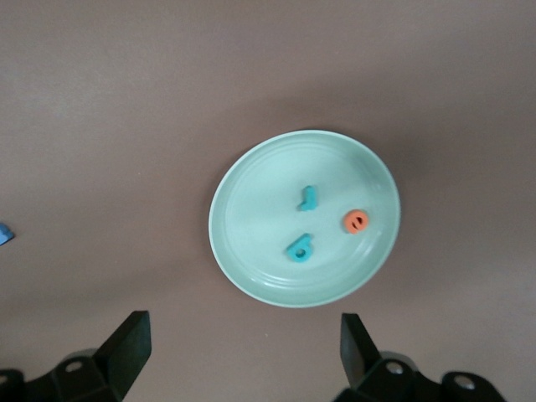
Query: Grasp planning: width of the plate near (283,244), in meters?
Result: around 0.197 m
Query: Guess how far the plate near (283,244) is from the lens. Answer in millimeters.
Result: around 360 mm
